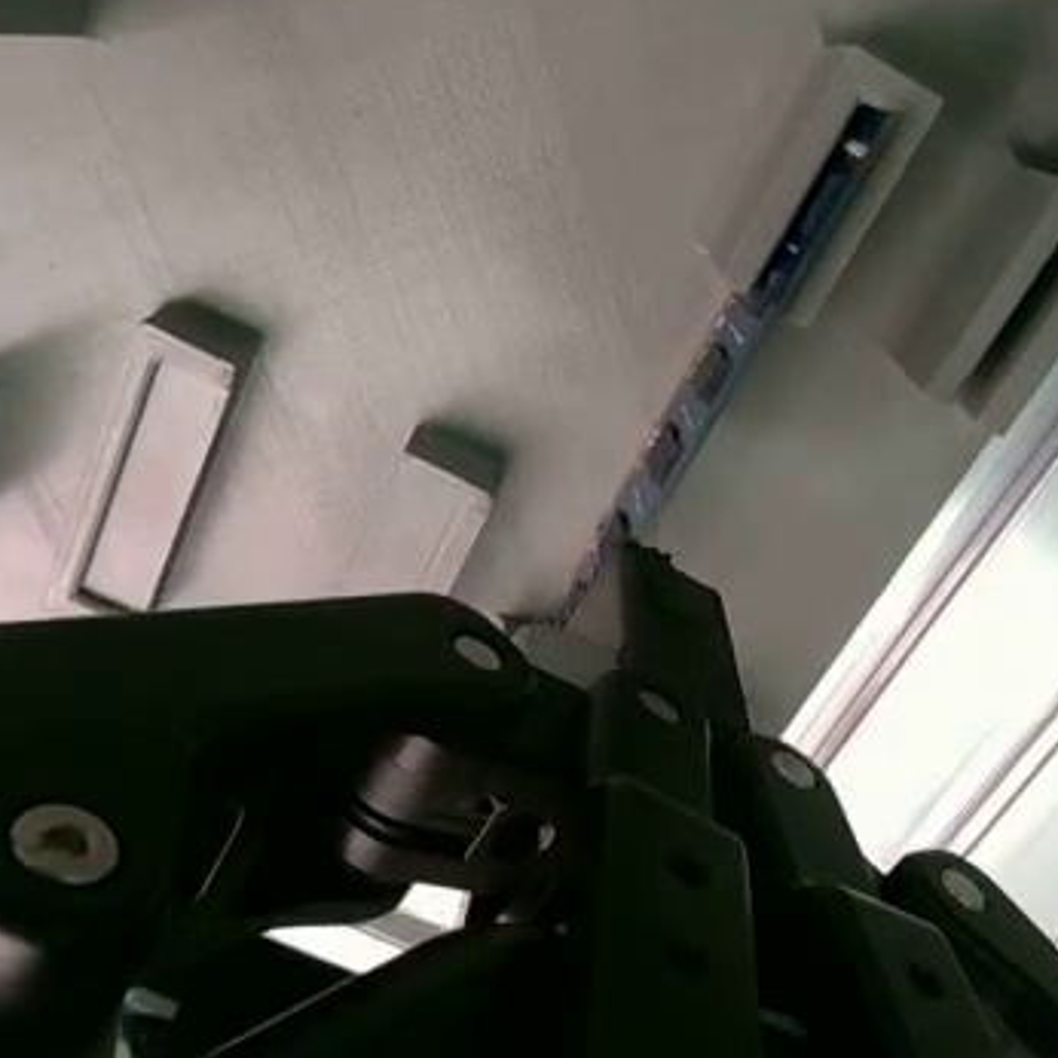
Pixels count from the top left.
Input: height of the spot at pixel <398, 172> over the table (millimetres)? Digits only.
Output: 0
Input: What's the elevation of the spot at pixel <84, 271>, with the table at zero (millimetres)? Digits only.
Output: 0
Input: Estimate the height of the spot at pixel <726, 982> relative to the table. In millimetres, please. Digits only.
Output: 145
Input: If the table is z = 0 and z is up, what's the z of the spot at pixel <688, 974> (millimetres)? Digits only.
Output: 145
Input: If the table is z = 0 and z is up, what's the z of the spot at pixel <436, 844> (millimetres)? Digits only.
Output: 118
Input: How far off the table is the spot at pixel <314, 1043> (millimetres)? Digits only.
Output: 155
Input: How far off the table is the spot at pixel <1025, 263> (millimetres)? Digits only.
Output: 27
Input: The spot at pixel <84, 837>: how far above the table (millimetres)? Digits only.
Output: 148
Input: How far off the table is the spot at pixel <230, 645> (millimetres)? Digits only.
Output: 120
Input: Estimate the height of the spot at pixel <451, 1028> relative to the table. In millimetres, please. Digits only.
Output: 150
